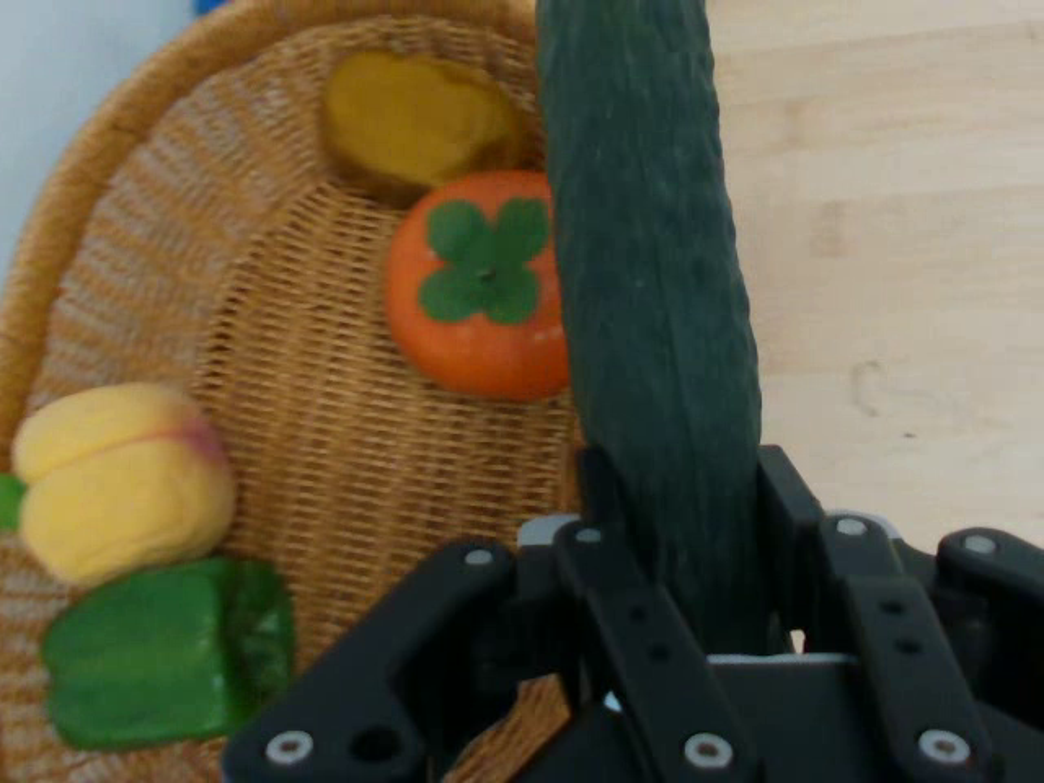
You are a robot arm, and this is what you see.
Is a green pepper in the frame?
yes

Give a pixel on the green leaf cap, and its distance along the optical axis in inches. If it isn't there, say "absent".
(480, 294), 13.6 in

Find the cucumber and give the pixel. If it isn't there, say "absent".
(653, 328)

